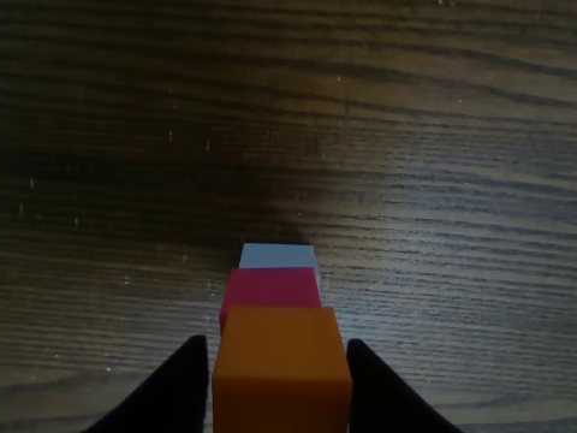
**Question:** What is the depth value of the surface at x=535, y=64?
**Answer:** 131mm.

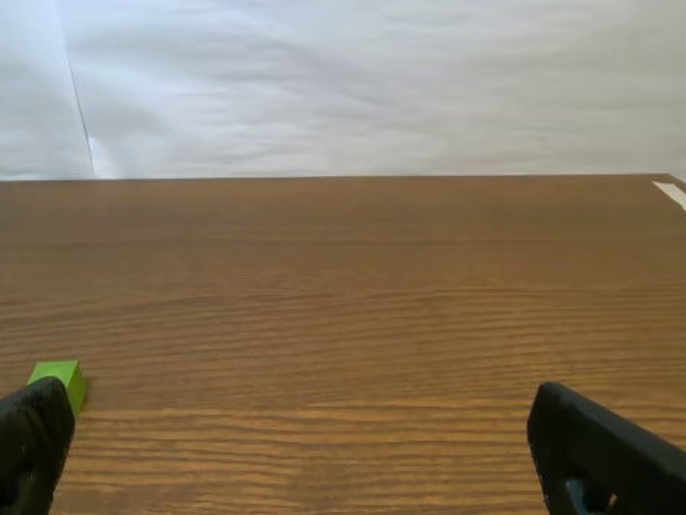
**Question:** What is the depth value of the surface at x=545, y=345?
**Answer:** 377mm.

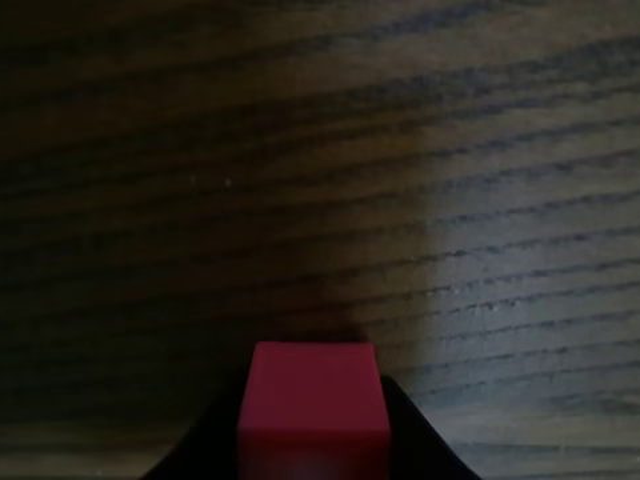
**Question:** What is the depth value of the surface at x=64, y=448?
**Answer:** 99mm.

